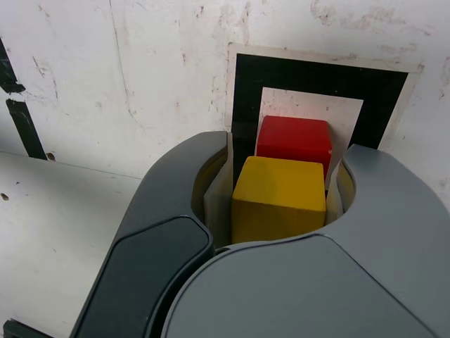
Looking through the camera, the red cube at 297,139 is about 15.5 cm away.
